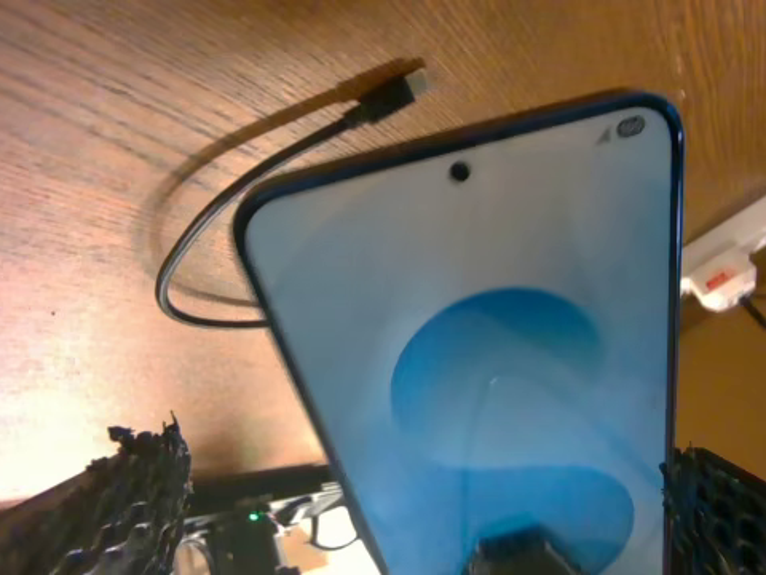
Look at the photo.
**Question:** Which way must the camera pan, left or right, for the white adapter to leave the frame without ever passing the middle?
**Answer:** left

**Question:** Towing the phone and the white adapter away from the lens together, is the phone the trailing one?
**Answer:** yes

**Question:** Suppose someone insists the phone is not closer to the camera than the white adapter. Are they wrong or right?
**Answer:** wrong

**Question:** Which direction, right or left as seen in the image, should the phone be nudged to get it closer to the white adapter?
**Answer:** right

